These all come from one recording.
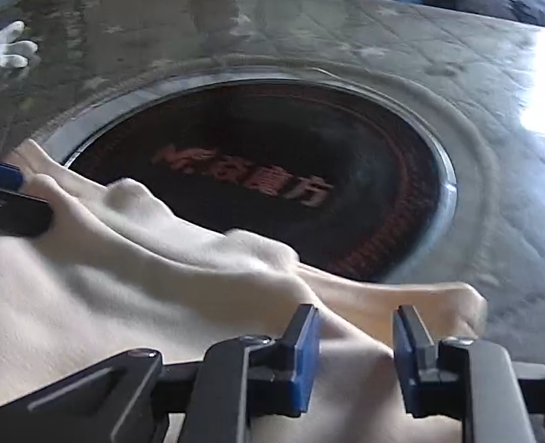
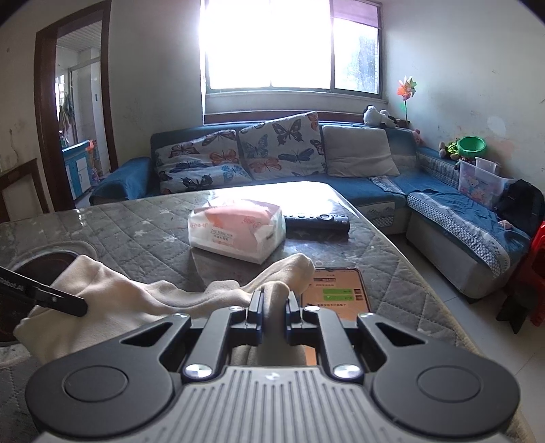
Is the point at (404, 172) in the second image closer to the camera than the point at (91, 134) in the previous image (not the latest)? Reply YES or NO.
NO
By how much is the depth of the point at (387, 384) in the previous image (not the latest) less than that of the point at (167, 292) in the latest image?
3.9 inches
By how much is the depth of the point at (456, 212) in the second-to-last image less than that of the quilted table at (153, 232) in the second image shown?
6.7 inches
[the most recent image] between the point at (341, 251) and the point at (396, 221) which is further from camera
The point at (396, 221)
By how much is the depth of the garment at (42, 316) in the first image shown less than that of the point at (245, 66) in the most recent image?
82.0 inches
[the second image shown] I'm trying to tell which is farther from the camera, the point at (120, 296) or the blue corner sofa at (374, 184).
The blue corner sofa at (374, 184)
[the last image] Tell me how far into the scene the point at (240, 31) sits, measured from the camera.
Roughly 81.0 inches
